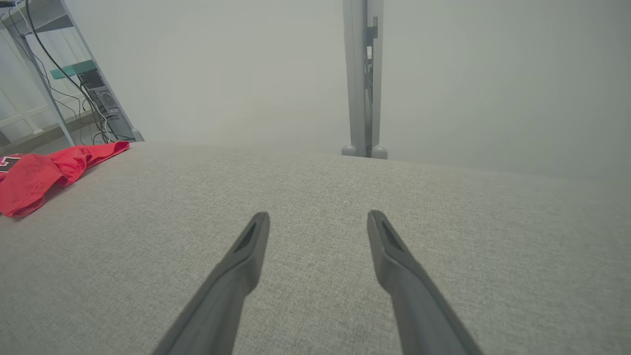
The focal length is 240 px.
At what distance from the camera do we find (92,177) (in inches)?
16.06

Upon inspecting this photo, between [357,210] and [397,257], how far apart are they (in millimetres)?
163

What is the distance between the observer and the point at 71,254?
240 millimetres

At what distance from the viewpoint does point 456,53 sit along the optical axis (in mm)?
423

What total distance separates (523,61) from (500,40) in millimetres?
52

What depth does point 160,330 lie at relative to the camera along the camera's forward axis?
16.3 cm

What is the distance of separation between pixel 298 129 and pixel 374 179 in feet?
1.360

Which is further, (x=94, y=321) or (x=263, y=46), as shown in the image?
(x=263, y=46)

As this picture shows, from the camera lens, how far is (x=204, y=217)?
261mm

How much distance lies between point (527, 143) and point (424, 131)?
0.185 meters

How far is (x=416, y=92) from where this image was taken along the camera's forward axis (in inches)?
19.36

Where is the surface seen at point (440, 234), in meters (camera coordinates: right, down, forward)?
(0.106, 0.048, 0.206)

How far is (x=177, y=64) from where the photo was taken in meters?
0.724

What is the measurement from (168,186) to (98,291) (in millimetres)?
160

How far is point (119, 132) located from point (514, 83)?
1659mm

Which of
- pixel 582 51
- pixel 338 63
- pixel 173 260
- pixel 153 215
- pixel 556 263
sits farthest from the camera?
pixel 338 63

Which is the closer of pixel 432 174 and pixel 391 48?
pixel 432 174

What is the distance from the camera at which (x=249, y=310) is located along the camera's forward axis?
166 millimetres

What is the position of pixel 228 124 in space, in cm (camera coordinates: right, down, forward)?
(-27.4, -17.1, 77.5)

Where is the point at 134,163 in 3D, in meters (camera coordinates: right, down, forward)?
(-0.320, -0.025, 0.426)

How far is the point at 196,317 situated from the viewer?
0.202 feet

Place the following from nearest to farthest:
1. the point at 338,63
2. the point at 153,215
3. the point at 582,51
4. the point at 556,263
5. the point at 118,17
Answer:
1. the point at 556,263
2. the point at 153,215
3. the point at 582,51
4. the point at 338,63
5. the point at 118,17

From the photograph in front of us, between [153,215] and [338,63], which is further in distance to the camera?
[338,63]
